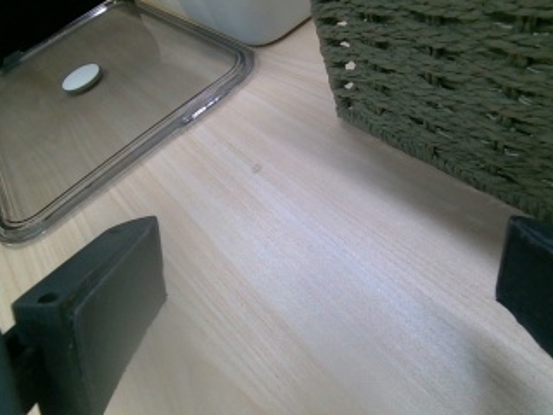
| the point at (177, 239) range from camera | 7.4 inches |
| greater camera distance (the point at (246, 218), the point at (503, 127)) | the point at (246, 218) |
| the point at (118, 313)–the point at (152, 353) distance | 3.6 inches |
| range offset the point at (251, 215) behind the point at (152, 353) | 1.0 inches |
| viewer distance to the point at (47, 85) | 14.2 inches |
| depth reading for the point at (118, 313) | 3.0 inches |
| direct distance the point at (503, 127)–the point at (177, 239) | 5.8 inches |
